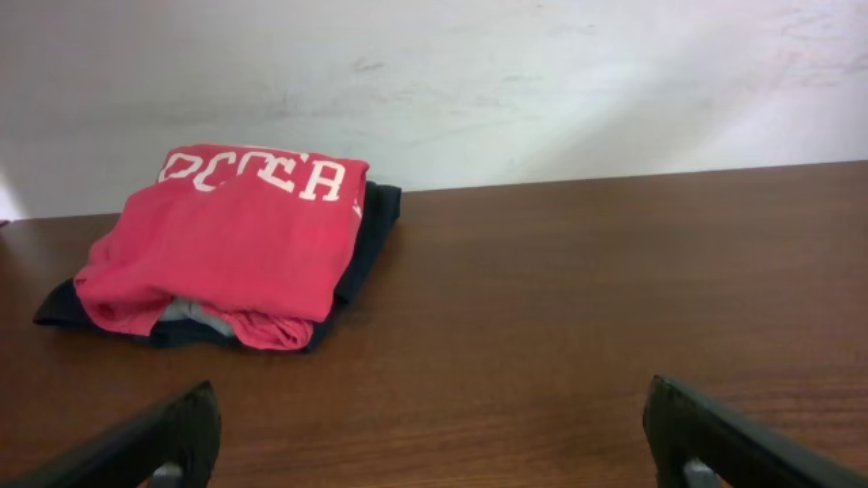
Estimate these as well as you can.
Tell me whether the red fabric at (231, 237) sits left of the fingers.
Yes

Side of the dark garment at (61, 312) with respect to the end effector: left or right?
Left

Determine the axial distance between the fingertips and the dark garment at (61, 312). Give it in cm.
25.0 cm

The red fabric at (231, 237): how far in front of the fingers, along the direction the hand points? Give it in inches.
9.5 in

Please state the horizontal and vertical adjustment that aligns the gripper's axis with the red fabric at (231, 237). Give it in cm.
15.9 cm to the left, 7.4 cm down

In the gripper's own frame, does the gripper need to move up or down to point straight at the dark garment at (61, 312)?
Down

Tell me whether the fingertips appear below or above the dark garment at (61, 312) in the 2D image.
Below

